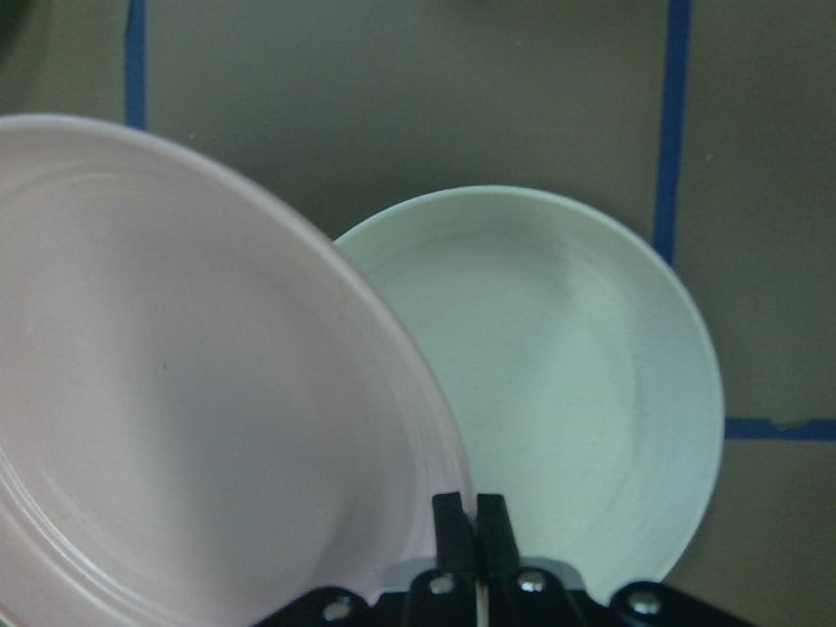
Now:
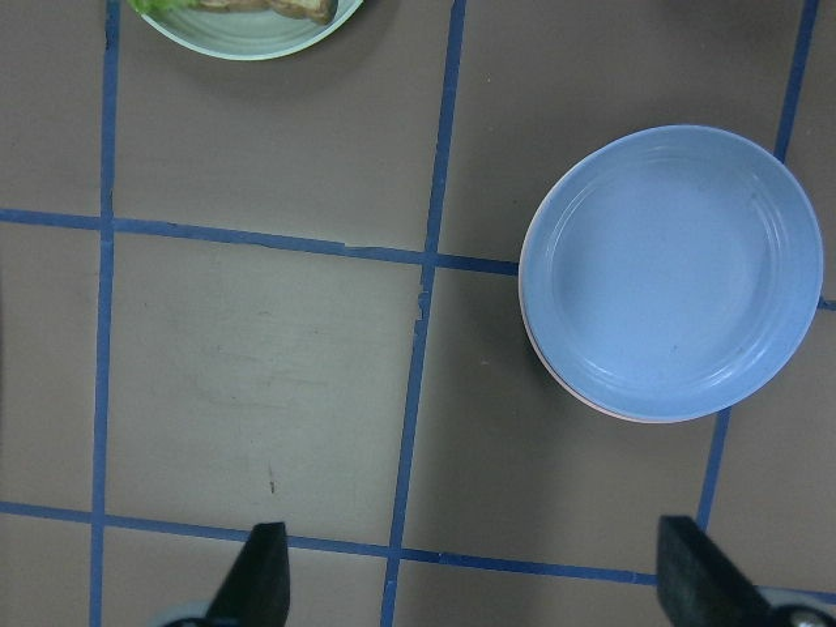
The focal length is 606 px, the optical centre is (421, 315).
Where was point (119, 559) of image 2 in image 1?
out of view
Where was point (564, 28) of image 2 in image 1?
[298, 41]
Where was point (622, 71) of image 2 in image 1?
[397, 96]
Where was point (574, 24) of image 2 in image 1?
[311, 34]
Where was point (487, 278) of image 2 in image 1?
hidden
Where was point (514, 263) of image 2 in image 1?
hidden
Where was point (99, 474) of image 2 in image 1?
out of view
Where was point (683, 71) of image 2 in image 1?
[493, 84]
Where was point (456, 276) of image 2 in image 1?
hidden
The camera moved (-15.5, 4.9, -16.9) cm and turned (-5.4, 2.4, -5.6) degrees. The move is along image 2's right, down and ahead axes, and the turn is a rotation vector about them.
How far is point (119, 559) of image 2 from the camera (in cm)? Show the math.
In image 1: out of view, so can't triangulate
Estimated depth ≈ 49.5 cm
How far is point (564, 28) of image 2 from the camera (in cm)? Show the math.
In image 1: (298, 41)
Lens distortion: small
With the camera's turn undone = (298, 41) rotated by (5.4, -2.4, 5.6) degrees = (296, -47)
Parallax in x = 296 - 564 = -268 px
Pixels from centre = 296 - 421 = -125 px
Depth = (focal length * move right - pixels from centre * move ahead) / parallax = (606 * (-15.5) - (-125) * (-16.9)) / (-268) = (-9393 - 2112.5) / (-268) = -11505.5 / (-268) = 42.9 cm
